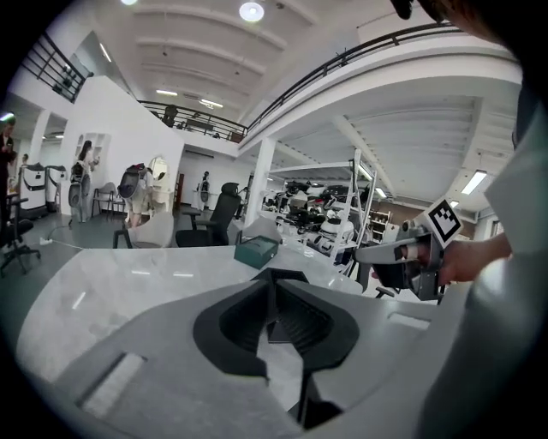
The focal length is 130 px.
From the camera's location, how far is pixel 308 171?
1819 mm

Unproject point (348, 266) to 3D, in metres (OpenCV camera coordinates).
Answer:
(1.018, 0.666, 1.540)

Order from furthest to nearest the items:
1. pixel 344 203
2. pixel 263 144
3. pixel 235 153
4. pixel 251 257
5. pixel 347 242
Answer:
pixel 235 153 → pixel 263 144 → pixel 347 242 → pixel 344 203 → pixel 251 257

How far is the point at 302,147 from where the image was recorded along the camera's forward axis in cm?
332.4

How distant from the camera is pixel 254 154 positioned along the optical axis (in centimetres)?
442.4

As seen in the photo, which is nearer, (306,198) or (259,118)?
(306,198)

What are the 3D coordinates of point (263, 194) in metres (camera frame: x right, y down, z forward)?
(-0.218, -0.490, 2.759)

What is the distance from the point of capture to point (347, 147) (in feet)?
8.610

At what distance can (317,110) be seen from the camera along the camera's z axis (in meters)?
1.445

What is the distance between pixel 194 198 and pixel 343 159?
5.656 meters

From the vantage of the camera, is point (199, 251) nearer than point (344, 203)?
Yes

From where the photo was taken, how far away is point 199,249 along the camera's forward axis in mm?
605

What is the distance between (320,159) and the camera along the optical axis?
12.600 ft

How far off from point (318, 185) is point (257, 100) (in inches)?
213.53

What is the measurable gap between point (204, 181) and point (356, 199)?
5.239 metres

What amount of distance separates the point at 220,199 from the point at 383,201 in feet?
20.715

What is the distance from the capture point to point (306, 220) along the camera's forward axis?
1.691m
